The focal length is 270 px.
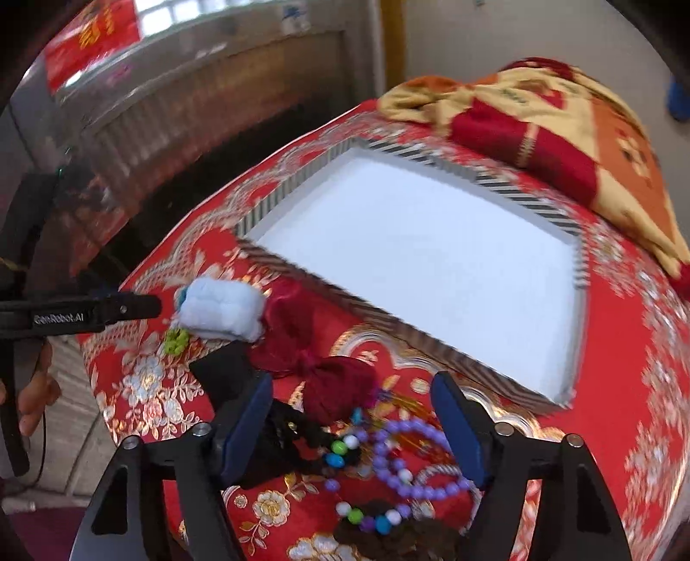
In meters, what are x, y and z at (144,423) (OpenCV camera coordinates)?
(-0.199, 0.115, 0.186)

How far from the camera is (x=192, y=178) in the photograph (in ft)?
1.299

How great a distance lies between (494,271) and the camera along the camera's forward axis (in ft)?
0.764

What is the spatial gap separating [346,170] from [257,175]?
0.141 meters

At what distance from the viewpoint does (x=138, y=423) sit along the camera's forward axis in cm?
18.5

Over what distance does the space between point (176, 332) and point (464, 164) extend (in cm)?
43.6

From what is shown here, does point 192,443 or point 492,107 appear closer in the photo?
point 192,443

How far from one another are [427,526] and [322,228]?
0.937 ft

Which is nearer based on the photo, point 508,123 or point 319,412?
point 319,412

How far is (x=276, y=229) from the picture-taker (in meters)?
0.283

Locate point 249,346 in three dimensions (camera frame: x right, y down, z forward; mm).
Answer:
(-79, 33, 202)

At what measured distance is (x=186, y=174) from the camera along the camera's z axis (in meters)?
0.381

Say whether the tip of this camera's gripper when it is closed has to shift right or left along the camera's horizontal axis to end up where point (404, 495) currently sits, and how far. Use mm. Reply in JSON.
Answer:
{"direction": "right", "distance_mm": 36}

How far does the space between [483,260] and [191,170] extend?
1.621 ft

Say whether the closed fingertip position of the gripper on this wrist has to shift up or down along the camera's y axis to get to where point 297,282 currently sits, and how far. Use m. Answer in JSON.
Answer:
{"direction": "up", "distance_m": 0.057}

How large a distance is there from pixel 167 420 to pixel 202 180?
0.430 metres

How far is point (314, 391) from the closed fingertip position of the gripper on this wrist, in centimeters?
6.2

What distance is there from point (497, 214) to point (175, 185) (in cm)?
51.5

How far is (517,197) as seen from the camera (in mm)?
254

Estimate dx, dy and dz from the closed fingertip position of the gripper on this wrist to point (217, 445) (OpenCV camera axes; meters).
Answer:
(-0.040, 0.005, -0.065)

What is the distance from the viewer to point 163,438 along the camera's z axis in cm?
17.9

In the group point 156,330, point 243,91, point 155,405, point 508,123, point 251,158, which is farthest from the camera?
point 251,158

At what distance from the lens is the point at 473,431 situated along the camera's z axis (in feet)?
0.222

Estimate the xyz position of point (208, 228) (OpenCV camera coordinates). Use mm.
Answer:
(-183, -101, 306)

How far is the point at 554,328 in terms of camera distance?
19.6 centimetres

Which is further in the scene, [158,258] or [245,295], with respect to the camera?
[158,258]

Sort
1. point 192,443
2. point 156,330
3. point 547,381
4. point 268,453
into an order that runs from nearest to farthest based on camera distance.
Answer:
point 192,443, point 268,453, point 547,381, point 156,330
